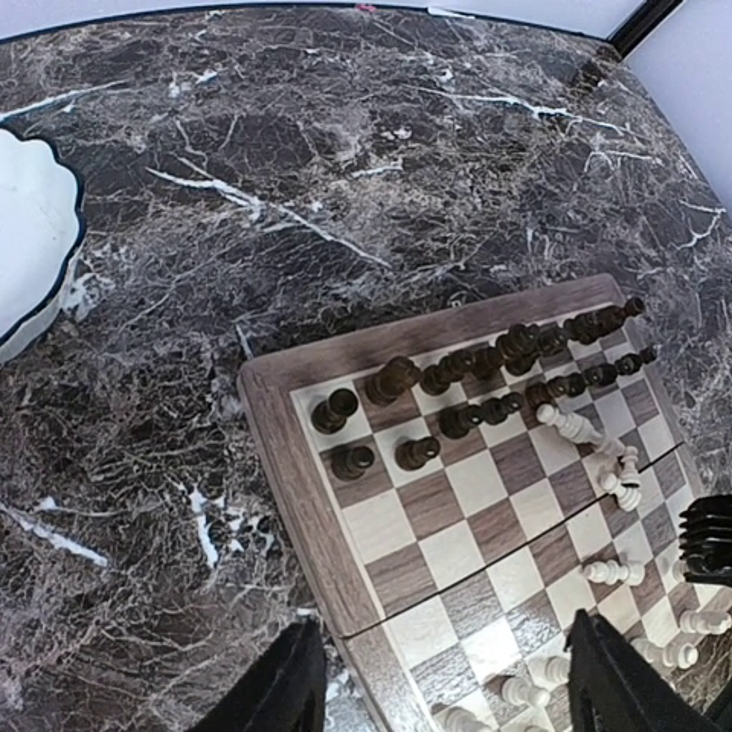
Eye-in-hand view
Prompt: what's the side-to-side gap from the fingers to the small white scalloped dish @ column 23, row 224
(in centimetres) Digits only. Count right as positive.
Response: -23.6

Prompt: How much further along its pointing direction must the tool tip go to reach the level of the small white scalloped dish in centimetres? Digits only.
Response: 17.4

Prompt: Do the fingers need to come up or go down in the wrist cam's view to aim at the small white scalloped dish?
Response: up

